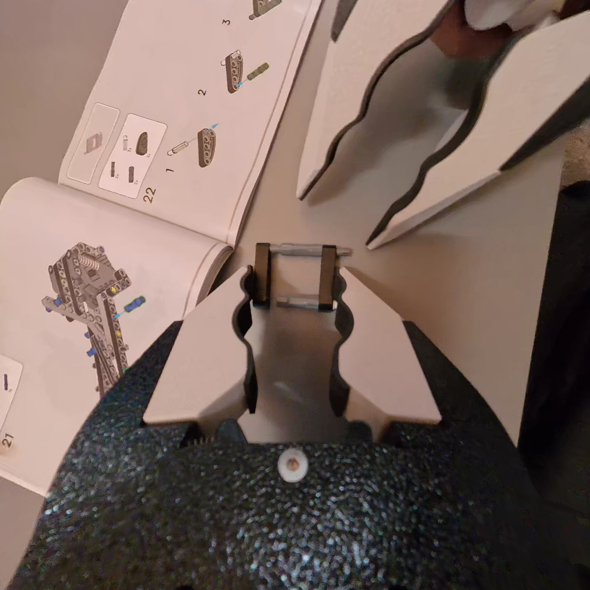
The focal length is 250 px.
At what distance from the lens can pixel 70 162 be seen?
0.539 feet

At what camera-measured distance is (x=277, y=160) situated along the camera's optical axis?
6.28 inches

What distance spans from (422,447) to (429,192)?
102 millimetres

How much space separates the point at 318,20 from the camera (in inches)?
6.37

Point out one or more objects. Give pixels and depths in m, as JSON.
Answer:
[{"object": "open instruction booklet", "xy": [159, 223], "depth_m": 0.147}]

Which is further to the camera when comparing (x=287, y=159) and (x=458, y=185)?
(x=287, y=159)

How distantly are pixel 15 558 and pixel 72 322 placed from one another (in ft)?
0.511

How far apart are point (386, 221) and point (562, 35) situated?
74mm

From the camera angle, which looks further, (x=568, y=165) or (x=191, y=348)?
(x=568, y=165)

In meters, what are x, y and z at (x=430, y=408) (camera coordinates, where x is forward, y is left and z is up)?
(0.065, -0.035, -0.030)

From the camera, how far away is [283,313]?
0.506 ft

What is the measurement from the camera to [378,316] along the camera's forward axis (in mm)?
96

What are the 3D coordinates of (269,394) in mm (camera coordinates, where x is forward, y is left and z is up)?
(152, 16, -61)

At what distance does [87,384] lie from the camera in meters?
0.156

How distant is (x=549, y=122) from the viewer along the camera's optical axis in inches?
3.41

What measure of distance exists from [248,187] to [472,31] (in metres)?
0.129

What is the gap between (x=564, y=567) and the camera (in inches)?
5.54

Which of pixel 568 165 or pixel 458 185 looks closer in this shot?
pixel 458 185
